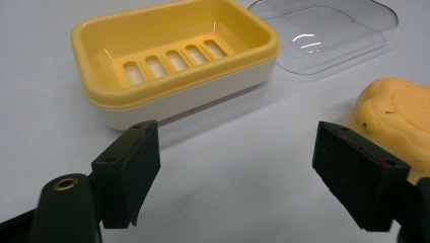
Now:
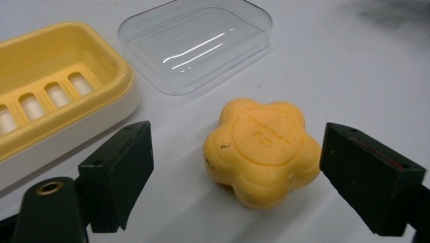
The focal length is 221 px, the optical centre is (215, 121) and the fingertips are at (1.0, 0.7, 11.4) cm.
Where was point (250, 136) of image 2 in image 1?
[414, 108]
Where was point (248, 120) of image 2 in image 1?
[409, 96]
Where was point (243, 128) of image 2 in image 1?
[405, 100]
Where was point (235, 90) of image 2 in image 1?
[357, 79]
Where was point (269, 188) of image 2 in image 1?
out of view
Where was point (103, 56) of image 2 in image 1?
[246, 26]
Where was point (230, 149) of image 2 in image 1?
[396, 115]
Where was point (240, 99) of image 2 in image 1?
[392, 78]
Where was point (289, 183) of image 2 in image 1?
out of view
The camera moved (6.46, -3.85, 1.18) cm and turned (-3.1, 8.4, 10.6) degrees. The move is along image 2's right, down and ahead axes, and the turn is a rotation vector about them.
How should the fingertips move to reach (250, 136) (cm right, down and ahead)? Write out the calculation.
Match in image 1: (414, 108)
Lens distortion: small
With the camera's turn undone = (414, 108) rotated by (3.1, -8.4, -10.6) degrees = (357, 68)
Shift in x = 357 − 250 = 107 px
Pixels from centre = 357 − 215 = 142 px
Depth = (focal length × move right − pixels from centre × move ahead) / shift = (221 × 6.46 − 142 × 1.18) / 107 = (1427.66 − 167.56) / 107 = 1260.1 / 107 = 11.8 cm
Right of the camera = (x − centre x) × depth / focal length = (250 − 215) × 11.8 / 221 = 1.9 cm
Down from the camera = (y − centre y) × depth / focal length = (136 − 121) × 11.8 / 221 = 0.8 cm
From the fingertips = (right, down, depth) − fingertips = (1.9, 0.8, 11.8) − (1.0, 0.7, 11.4) = (0.9, 0.1, 0.4) cm
Between the fingers? yes
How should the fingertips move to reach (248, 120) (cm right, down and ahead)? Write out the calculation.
Match in image 1: (409, 96)
Lens distortion: small
With the camera's turn undone = (409, 96) rotated by (3.1, -8.4, -10.6) degrees = (352, 58)
Shift in x = 352 − 248 = 104 px
Pixels from centre = 352 − 215 = 137 px
Depth = (focal length × move right − pixels from centre × move ahead) / shift = (221 × 6.46 − 137 × 1.18) / 104 = (1427.66 − 161.66) / 104 = 1266 / 104 = 12.2 cm
Right of the camera = (x − centre x) × depth / focal length = (248 − 215) × 12.2 / 221 = 1.8 cm
Down from the camera = (y − centre y) × depth / focal length = (120 − 121) × 12.2 / 221 = -0.1 cm
From the fingertips = (right, down, depth) − fingertips = (1.8, -0.1, 12.2) − (1.0, 0.7, 11.4) = (0.8, -0.8, 0.8) cm
Between the fingers? maybe
